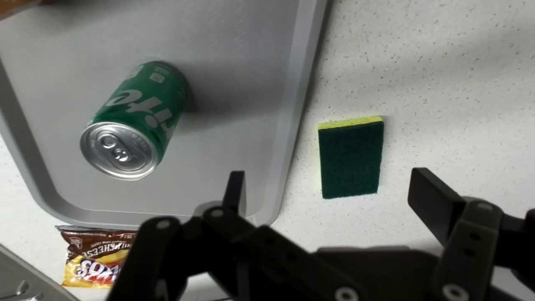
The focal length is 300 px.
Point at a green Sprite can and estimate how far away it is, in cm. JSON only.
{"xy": [138, 115], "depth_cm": 21.7}
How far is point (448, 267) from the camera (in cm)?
7.6
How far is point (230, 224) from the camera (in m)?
0.105
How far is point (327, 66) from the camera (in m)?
0.299
